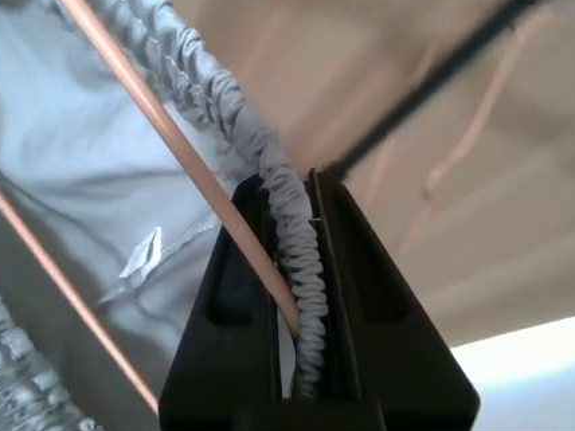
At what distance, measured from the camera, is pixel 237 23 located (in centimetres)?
69.4

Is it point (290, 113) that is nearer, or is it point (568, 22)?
point (568, 22)

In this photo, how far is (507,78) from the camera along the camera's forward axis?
0.671 metres

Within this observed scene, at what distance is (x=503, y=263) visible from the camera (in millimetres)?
946

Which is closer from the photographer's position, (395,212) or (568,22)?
(568,22)

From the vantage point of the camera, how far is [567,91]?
2.133 ft

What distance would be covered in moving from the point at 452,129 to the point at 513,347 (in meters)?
0.576

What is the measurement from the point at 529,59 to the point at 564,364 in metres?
0.670

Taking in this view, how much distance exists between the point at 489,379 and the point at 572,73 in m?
0.761

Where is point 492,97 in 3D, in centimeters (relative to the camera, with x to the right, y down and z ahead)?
(31.9, -18.5, 70.0)

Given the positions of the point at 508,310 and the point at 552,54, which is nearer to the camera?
the point at 552,54

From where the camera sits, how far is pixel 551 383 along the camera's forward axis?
982 mm

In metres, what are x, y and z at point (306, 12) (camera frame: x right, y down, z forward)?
(0.030, -0.310, 0.665)

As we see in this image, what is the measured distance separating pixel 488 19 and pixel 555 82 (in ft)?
0.465

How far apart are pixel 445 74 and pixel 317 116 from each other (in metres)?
0.233

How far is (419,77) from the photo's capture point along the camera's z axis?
0.697 meters

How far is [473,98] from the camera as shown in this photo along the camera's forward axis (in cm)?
71.3

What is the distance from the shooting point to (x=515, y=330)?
1041 millimetres

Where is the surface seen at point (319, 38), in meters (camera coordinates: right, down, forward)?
(0.050, -0.283, 0.698)

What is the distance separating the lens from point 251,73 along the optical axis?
76.9 centimetres

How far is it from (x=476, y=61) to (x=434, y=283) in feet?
1.930
